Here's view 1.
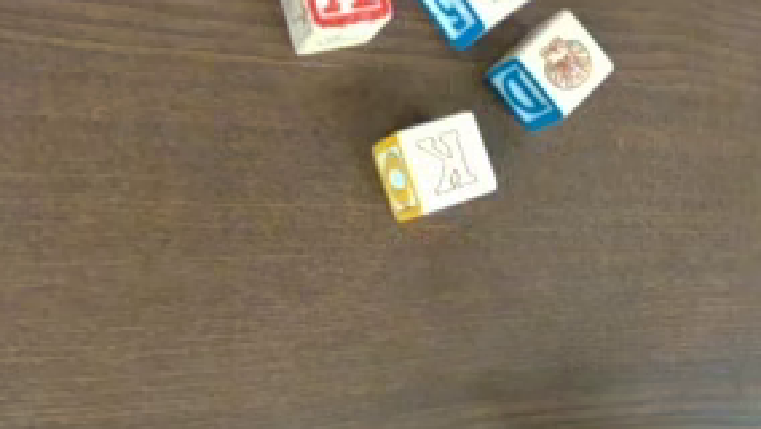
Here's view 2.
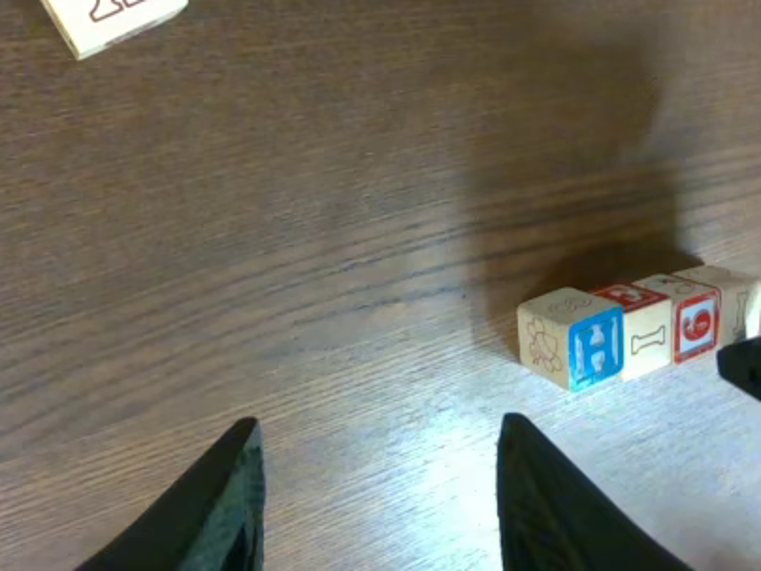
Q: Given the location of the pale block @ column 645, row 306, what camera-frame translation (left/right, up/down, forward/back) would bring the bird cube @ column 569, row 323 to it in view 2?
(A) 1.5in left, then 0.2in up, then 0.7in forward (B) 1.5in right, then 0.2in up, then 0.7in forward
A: (B) 1.5in right, then 0.2in up, then 0.7in forward
